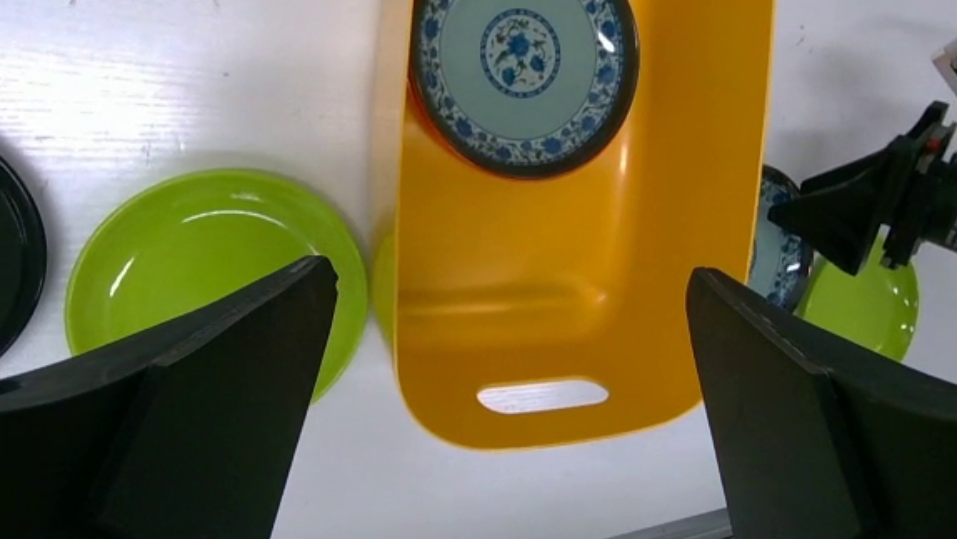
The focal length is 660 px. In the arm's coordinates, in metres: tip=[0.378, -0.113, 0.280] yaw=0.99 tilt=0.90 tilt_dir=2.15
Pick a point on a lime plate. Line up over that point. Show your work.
Lime plate: pixel (209, 232)
Going straight down, the gripper lands at: (323, 196)
Offset right in the picture ≈ -0.061 m
Offset up in the picture ≈ -0.018 m
Picture right, in the arm's axes = (cos(yaw), sin(yaw)) = (cos(0.99), sin(0.99)) = (0.549, 0.836)
Picture up, in the arm's axes = (-sin(yaw), cos(yaw)) = (-0.836, 0.549)
Move = offset right * picture right + offset up * picture up = -0.061 * (0.549, 0.836) + (-0.018) * (-0.836, 0.549) = (-0.018, -0.061) m
Target = tip + move = (0.378, -0.113) + (-0.018, -0.061) = (0.360, -0.174) m
Length of the move = sqrt((-0.018)^2 + (-0.061)^2) = 0.064 m
Lined up to begin with (within 0.02 m)? 0.064 >= 0.02, so no
